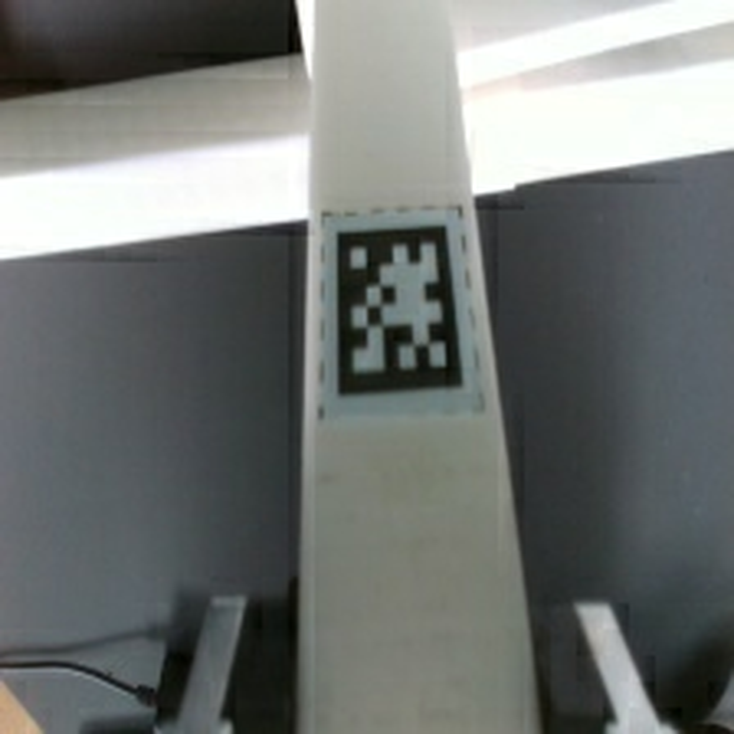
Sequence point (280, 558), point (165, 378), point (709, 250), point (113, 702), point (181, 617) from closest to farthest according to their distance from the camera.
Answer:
1. point (709, 250)
2. point (165, 378)
3. point (280, 558)
4. point (181, 617)
5. point (113, 702)

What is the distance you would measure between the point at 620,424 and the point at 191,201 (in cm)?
23.2

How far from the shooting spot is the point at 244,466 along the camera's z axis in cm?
30.2

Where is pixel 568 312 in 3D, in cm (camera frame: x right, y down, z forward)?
(9.5, -1.3, 25.1)

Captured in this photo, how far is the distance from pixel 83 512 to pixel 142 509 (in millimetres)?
37

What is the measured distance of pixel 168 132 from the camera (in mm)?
182

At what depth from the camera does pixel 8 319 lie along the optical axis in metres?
0.25

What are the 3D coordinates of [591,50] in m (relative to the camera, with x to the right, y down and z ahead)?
(0.069, -0.055, 0.164)

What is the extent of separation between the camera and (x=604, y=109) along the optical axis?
0.565ft

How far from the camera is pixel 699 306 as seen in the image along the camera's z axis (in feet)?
0.82

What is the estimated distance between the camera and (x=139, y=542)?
0.33 metres

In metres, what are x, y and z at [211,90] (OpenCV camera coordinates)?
(-0.059, -0.056, 0.189)

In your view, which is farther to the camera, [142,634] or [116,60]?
[142,634]

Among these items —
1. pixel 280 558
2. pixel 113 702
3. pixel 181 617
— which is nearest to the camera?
pixel 280 558

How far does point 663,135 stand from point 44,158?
21.5cm

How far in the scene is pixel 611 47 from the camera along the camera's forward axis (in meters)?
0.16

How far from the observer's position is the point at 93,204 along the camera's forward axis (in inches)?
7.27

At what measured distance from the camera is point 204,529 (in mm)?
328

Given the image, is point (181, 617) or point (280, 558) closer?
point (280, 558)

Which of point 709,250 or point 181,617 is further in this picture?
point 181,617

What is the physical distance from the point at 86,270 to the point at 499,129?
18.7 cm

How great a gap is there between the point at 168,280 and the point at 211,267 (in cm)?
2.1

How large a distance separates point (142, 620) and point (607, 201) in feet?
1.12
